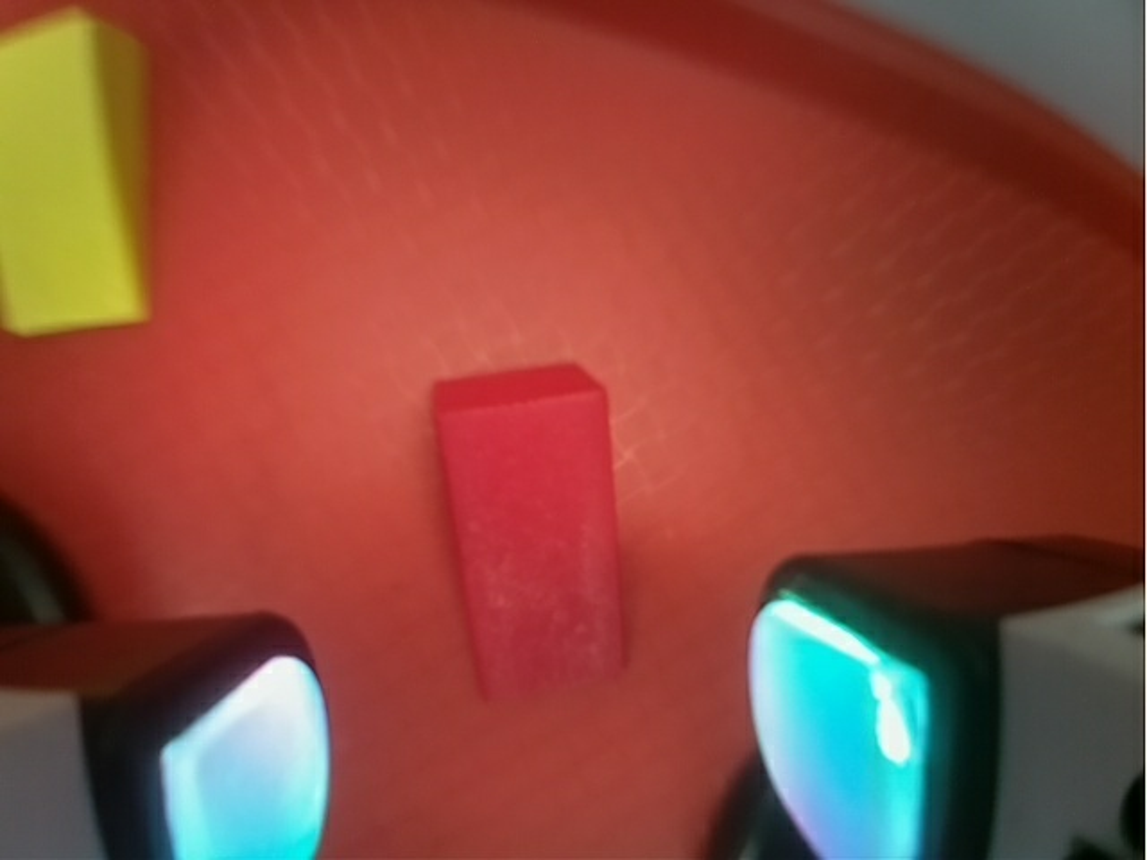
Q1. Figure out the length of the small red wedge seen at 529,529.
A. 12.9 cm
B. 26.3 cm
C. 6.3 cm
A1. C.

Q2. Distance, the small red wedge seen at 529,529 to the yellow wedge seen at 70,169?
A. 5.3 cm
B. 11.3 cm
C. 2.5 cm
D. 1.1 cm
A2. B.

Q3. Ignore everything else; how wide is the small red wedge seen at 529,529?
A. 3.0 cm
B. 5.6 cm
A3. A.

